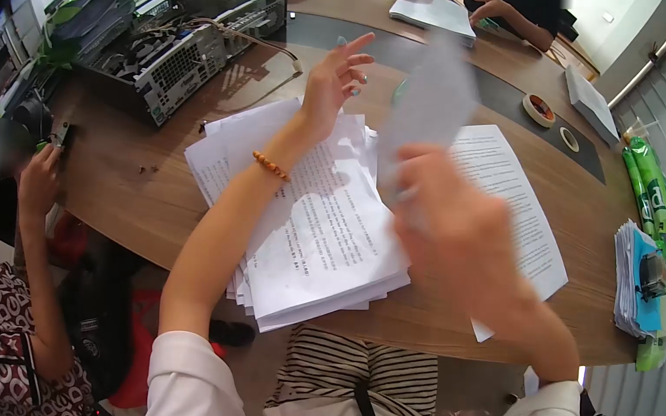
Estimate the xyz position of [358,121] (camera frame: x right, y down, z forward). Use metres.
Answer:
(0.031, -0.111, 0.332)

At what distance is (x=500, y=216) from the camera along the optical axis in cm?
12.6

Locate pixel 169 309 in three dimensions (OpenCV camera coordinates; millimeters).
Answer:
(-147, 87, 194)

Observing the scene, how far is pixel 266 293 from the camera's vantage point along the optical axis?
8.97 inches

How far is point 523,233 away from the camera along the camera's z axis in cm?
31.7

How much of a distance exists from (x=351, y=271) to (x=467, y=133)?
0.991ft

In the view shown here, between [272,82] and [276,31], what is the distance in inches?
6.19

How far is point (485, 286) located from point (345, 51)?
251 mm

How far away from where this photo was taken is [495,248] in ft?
0.40

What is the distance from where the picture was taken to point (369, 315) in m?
0.27

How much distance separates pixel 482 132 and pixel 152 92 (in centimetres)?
50.3

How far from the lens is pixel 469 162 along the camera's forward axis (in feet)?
1.17

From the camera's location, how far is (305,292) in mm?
226

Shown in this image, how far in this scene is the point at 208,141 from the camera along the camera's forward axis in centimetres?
26.7

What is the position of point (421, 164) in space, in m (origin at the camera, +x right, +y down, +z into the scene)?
(0.049, -0.025, 0.143)

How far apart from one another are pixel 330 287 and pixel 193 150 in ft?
0.66

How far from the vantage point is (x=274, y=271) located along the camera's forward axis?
245mm
